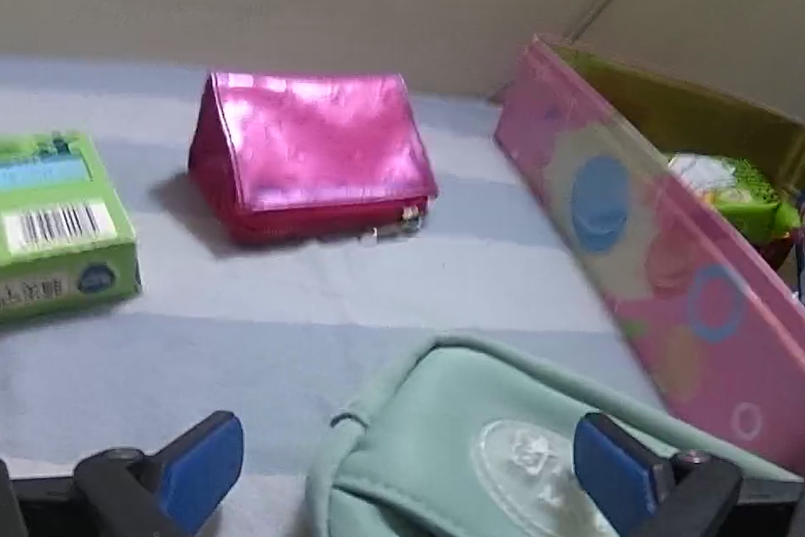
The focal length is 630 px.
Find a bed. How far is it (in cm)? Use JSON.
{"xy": [335, 287], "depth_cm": 23.0}
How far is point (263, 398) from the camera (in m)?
0.182
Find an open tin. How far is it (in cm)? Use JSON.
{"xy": [747, 322], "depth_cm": 19.4}
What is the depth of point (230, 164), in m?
0.225
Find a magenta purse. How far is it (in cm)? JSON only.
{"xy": [310, 169], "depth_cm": 23.9}
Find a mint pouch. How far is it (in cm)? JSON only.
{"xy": [465, 477], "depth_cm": 14.7}
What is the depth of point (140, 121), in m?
0.288
